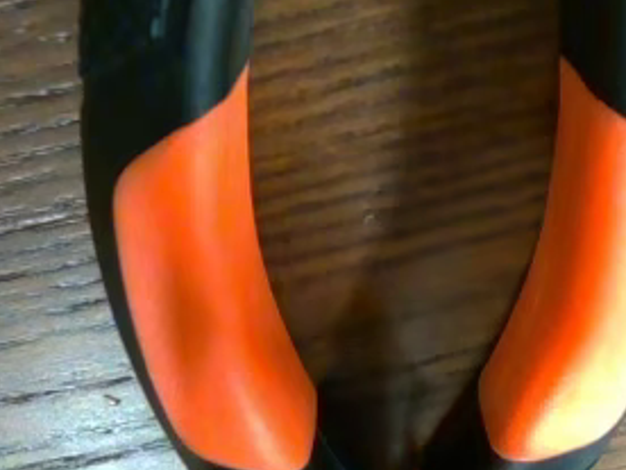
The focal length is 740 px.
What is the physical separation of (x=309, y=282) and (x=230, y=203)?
0.066 ft

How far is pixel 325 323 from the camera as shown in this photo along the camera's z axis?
3.32 inches

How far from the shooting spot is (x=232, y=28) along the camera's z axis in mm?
61

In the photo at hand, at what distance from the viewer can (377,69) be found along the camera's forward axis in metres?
0.071

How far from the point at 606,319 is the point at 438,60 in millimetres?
29

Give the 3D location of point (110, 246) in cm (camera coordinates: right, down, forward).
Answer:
(-1.7, 0.1, 6.6)

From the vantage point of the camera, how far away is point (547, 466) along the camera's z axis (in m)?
0.069

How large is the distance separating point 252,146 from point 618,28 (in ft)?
0.117

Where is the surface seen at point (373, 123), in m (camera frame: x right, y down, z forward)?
(0.006, -0.011, 0.073)

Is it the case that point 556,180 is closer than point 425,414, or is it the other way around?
point 556,180

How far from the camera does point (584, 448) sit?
68 mm

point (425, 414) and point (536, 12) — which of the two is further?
point (425, 414)

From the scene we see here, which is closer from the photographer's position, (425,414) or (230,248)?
(230,248)

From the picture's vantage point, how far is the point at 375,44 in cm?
6.9

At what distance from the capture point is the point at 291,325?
0.085 metres

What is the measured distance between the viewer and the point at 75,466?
0.097m

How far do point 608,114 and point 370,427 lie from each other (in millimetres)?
50

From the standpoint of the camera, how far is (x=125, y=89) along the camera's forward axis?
0.061 m

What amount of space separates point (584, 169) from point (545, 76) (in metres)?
0.012

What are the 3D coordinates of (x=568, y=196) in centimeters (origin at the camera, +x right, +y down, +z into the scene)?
(2.3, -0.3, 6.4)

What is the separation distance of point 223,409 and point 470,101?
3.7 centimetres
